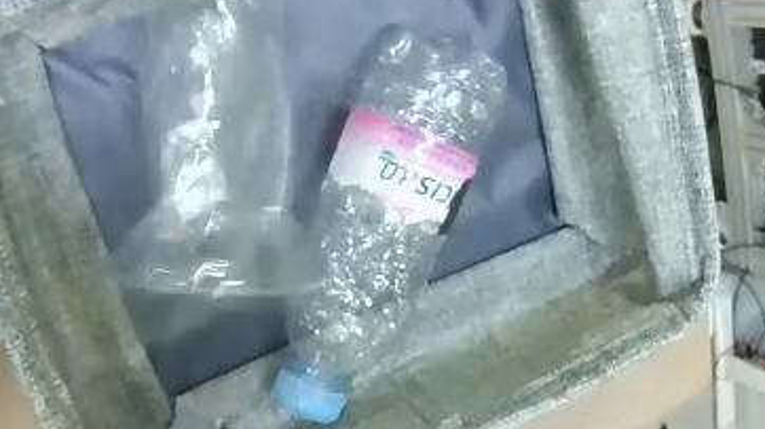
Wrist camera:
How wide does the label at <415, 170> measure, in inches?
1.2 inches
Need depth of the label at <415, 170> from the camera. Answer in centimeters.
29.7 centimeters
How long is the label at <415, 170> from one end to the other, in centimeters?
5.3 centimeters
